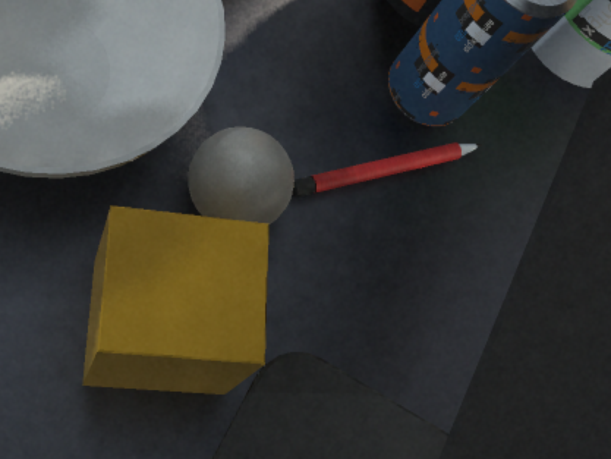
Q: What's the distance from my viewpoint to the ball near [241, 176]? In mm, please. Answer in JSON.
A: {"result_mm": 453}
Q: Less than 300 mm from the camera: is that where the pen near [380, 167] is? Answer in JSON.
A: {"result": false}
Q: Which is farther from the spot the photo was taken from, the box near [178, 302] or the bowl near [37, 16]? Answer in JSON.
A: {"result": "bowl"}
